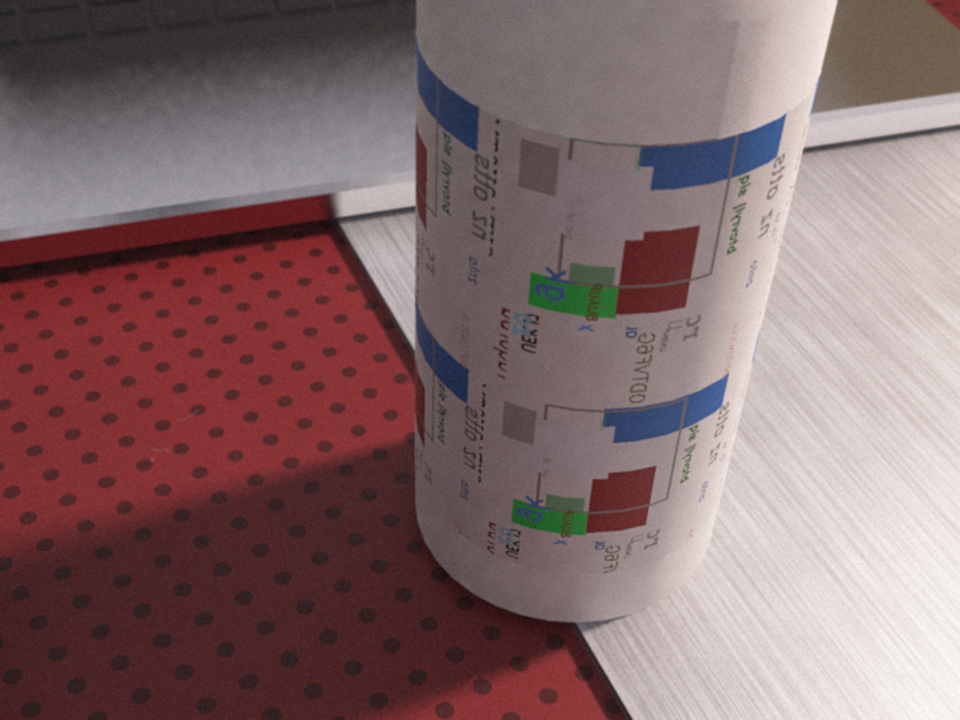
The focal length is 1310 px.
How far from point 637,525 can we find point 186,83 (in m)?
0.210

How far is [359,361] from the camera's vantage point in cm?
31.4

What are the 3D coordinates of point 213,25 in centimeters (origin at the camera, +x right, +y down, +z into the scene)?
(-8.2, -10.3, 40.3)

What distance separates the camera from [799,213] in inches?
14.19

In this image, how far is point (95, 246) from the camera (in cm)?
33.2

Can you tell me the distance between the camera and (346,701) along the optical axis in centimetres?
24.4

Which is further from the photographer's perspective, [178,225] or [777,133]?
[178,225]

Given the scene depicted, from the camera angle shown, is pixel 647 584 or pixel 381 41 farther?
pixel 381 41

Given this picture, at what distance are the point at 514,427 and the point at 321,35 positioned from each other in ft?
0.709

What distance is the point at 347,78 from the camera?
382mm

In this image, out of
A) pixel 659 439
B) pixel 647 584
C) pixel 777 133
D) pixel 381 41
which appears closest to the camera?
pixel 777 133

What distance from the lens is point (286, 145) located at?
0.355 metres

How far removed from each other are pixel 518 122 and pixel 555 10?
1.9 cm

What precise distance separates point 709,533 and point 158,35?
0.778ft

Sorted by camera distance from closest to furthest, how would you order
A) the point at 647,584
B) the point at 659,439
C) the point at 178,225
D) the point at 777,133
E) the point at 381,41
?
the point at 777,133 → the point at 659,439 → the point at 647,584 → the point at 178,225 → the point at 381,41

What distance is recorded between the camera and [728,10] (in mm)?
171

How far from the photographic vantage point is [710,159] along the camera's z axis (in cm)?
18.6

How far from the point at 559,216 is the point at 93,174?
0.190 meters

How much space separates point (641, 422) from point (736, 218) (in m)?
0.041

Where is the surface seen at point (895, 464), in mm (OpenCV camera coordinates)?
(92, 23, 290)

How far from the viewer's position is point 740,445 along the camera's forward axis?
0.962 ft

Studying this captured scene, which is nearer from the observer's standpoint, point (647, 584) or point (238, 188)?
point (647, 584)

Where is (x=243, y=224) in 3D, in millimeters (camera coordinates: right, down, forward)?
(-62, -35, 341)
